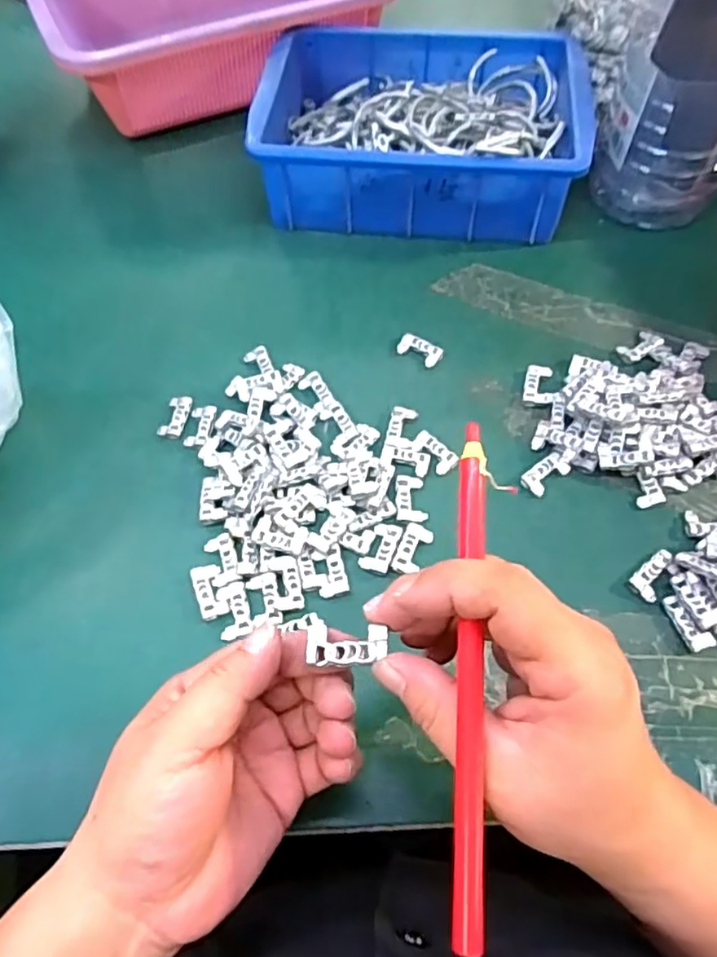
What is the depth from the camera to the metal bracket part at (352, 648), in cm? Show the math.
Edges: (306, 643), (388, 643)
Actual span across the view ~ 3.0 cm
Apparent span = 388 - 306 = 82 px
Focal length ~ 630 px
Distance from the camera = focal length * actual span / apparent span = 630 * 3.0 / 82 = 23.0 cm
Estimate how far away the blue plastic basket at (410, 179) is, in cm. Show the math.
Edges: (245, 131), (594, 140)
Actual span across the view ~ 28.1 cm
Apparent span = sqrt((594 - 245)**2 + (140 - 131)**2) = 349 px
Distance from the camera = focal length * actual span / apparent span = 630 * 28.1 / 349 = 50.7 cm
